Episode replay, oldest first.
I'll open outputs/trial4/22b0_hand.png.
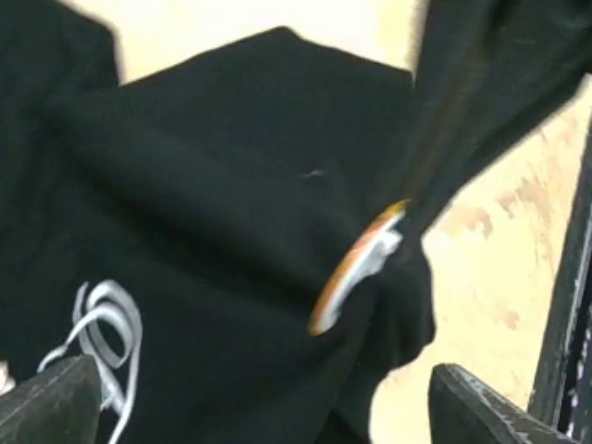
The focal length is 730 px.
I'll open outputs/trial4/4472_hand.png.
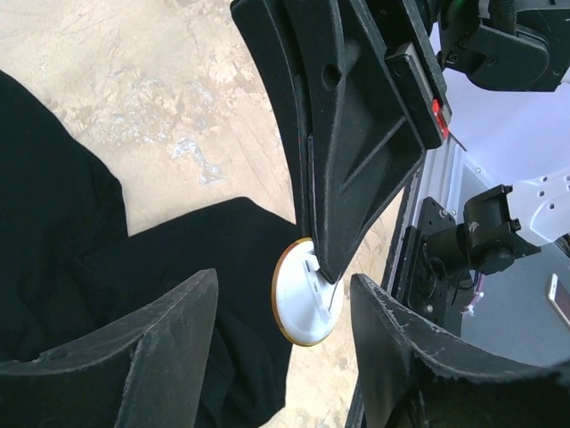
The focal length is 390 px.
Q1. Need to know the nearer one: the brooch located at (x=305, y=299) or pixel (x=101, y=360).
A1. Pixel (x=101, y=360)

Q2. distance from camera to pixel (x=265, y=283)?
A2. Around 382 mm

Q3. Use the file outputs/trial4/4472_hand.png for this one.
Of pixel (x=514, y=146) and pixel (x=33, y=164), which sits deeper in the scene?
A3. Pixel (x=514, y=146)

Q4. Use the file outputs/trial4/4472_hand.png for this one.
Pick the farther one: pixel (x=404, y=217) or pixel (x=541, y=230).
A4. Pixel (x=404, y=217)

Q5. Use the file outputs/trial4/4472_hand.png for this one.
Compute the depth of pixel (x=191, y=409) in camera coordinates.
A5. Around 114 mm

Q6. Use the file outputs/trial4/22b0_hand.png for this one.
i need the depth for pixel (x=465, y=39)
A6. Around 173 mm

